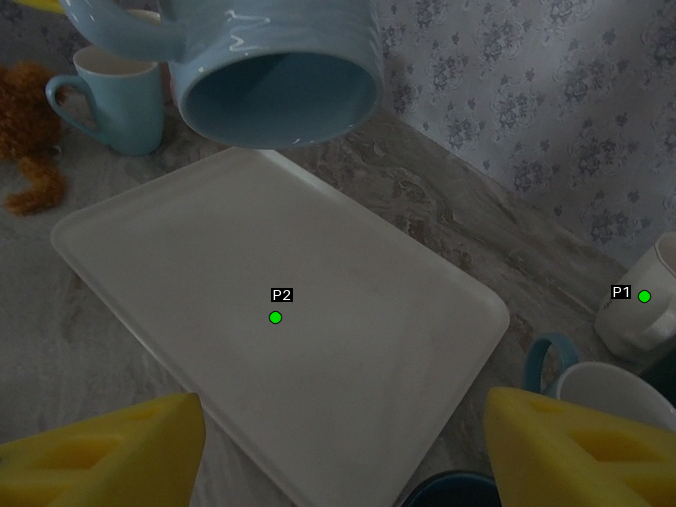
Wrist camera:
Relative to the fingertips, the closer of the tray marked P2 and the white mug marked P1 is the tray.
